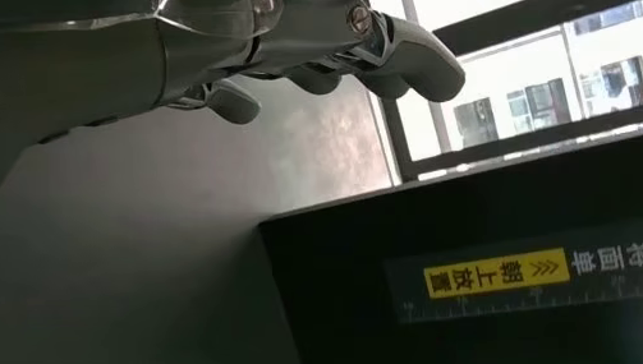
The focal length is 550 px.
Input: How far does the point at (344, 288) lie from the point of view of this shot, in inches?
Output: Around 17.3 inches.
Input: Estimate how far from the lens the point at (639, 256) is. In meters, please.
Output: The camera is 0.356 meters from the point at (639, 256).
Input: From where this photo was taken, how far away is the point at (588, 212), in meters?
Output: I'd estimate 0.363 meters.
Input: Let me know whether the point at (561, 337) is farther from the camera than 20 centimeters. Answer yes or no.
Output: Yes.
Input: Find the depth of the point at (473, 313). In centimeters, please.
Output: Roughly 40.2 centimeters from the viewpoint.
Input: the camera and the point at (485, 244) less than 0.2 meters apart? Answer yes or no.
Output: No.
